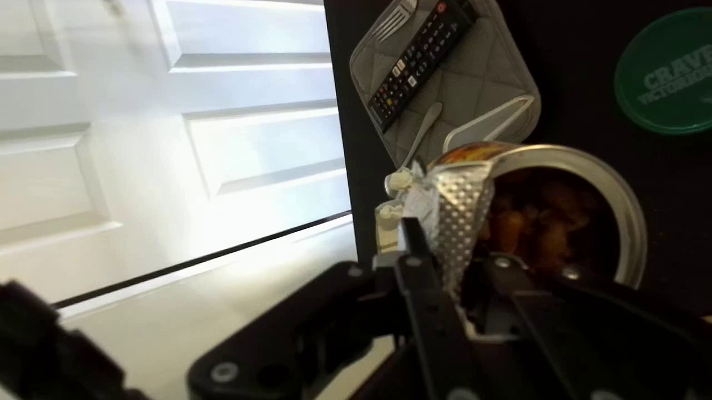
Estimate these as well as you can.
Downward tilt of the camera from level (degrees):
38
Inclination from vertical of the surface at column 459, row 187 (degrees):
32
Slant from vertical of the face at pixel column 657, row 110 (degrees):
88
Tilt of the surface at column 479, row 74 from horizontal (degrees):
2
